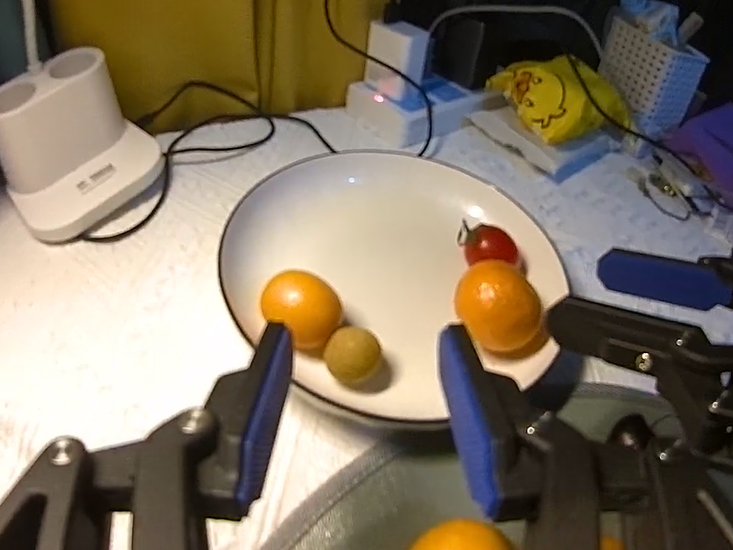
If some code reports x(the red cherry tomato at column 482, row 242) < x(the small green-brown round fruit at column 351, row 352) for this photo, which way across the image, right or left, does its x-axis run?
left
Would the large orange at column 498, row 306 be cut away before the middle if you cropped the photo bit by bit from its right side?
yes
